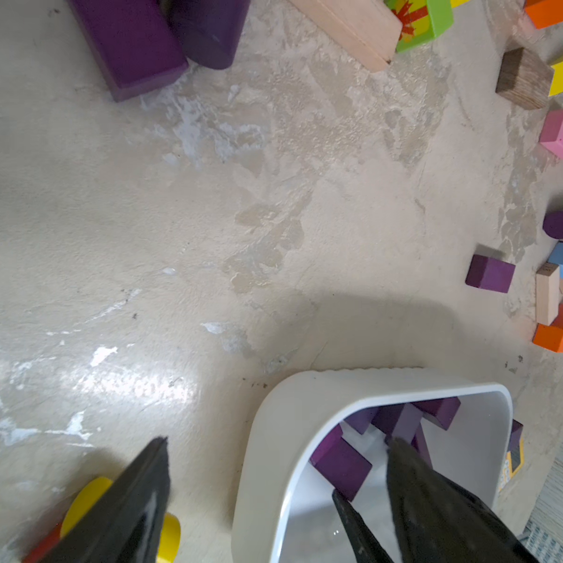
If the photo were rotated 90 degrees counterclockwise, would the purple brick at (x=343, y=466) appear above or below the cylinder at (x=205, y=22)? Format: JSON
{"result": "above"}

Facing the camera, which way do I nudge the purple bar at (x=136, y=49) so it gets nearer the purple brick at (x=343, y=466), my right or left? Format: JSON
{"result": "left"}

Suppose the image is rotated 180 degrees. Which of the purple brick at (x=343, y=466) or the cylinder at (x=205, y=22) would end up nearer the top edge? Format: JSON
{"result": "the purple brick"}

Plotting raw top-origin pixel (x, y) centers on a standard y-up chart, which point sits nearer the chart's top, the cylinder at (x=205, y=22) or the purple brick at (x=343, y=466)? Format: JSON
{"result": "the purple brick"}

